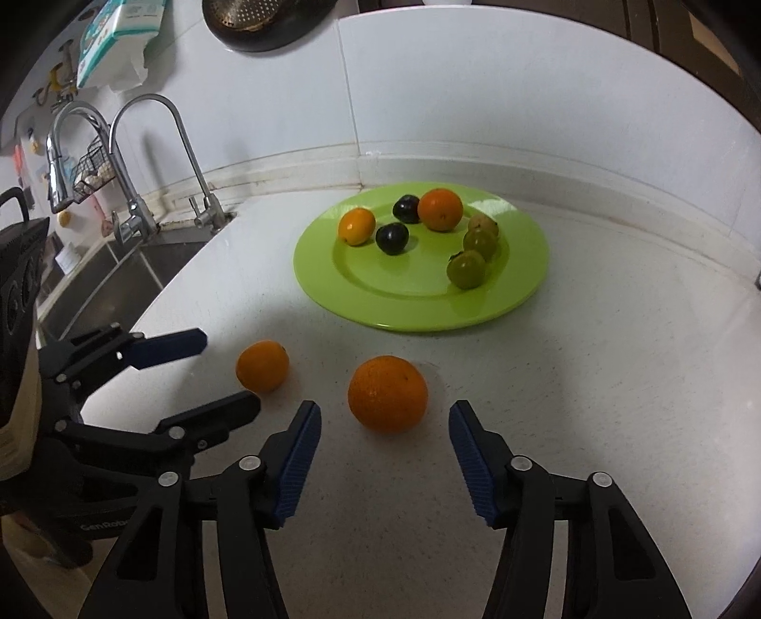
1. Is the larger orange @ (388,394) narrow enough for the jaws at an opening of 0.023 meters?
No.
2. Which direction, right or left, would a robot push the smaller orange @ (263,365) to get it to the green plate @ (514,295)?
right
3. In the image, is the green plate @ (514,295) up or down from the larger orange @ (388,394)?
up
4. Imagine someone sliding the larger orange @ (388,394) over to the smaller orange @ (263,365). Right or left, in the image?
left
